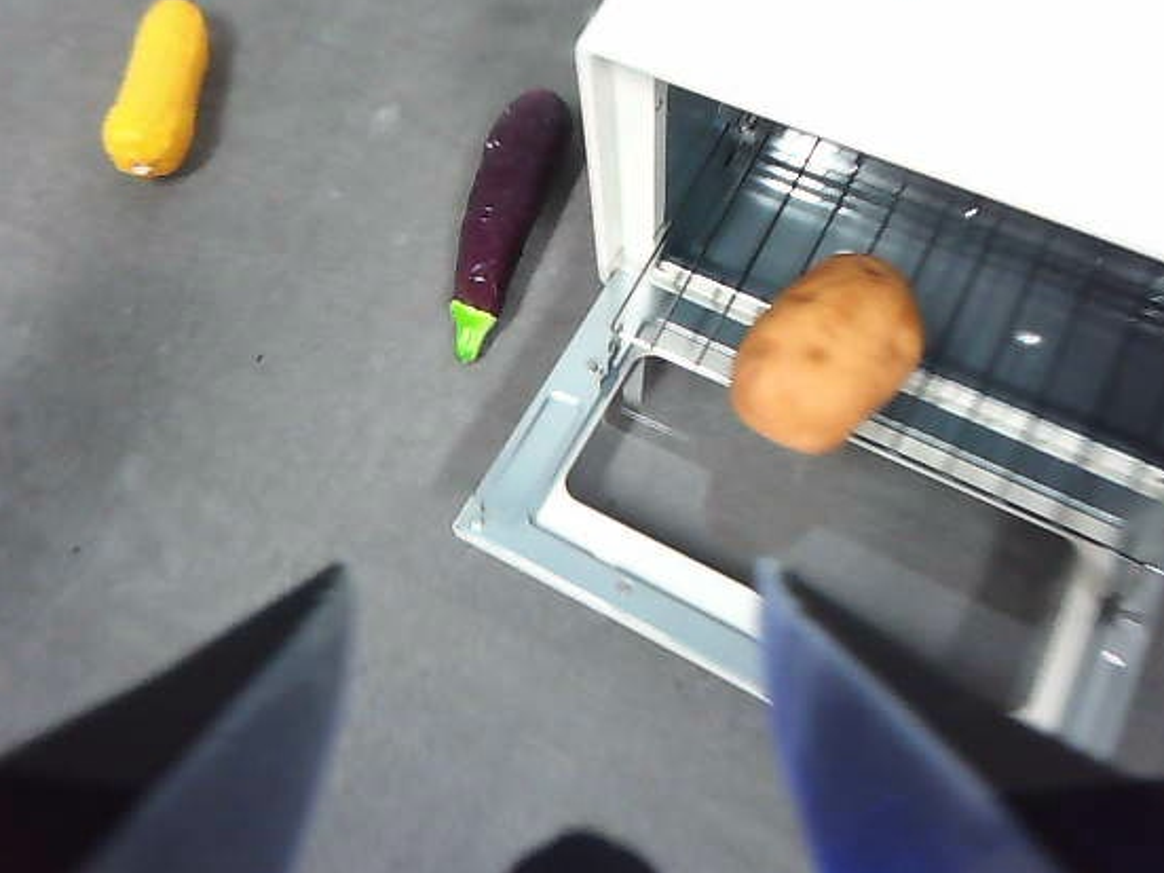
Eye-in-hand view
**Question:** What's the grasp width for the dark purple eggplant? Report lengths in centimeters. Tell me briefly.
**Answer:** The dark purple eggplant: about 3.5 centimeters.

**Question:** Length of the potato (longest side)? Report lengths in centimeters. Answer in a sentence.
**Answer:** It measures roughly 8.3 centimeters.

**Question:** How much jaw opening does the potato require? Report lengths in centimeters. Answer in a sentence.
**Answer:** My estimate is 5.7 centimeters.

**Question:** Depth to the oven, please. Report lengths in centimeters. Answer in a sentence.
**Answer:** The oven sits about 33.0 centimeters away.

